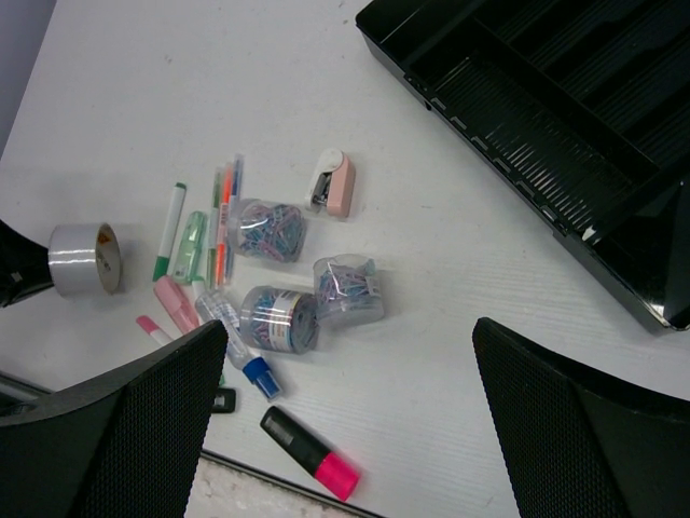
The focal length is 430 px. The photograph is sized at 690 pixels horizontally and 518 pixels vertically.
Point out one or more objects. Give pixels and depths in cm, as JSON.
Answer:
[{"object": "ribbed black tray", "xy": [518, 119], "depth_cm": 37.9}]

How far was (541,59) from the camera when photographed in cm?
38.1

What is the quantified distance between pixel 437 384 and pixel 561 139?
0.235m

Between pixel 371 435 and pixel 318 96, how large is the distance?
0.355 m

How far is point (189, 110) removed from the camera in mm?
538

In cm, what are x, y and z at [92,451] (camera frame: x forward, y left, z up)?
(7.2, 4.5, -3.2)

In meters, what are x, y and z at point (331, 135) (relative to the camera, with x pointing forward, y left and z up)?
(0.453, 0.024, 0.139)

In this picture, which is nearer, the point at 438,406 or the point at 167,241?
the point at 438,406

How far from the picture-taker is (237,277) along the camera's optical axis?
0.455 metres

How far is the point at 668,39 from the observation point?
0.346 metres

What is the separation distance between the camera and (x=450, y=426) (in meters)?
0.349

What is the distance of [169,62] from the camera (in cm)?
57.3

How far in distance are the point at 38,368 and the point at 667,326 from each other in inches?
26.21

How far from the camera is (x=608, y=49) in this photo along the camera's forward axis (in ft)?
1.185

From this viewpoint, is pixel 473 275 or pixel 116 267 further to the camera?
pixel 116 267

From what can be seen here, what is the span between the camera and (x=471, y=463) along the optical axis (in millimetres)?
337

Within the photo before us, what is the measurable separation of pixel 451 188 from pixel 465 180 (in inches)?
0.56
